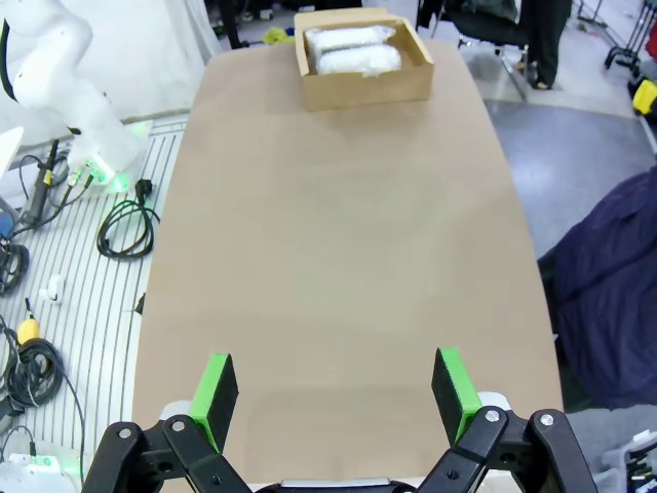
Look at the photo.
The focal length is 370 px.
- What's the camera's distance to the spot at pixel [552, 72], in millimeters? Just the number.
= 1934
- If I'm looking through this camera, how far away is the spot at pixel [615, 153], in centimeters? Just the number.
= 174.1
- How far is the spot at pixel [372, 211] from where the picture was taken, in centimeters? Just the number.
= 56.5
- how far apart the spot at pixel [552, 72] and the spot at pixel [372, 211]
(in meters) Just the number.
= 2.260
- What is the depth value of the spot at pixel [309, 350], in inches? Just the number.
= 18.7
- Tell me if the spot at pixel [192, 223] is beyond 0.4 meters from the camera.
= Yes.
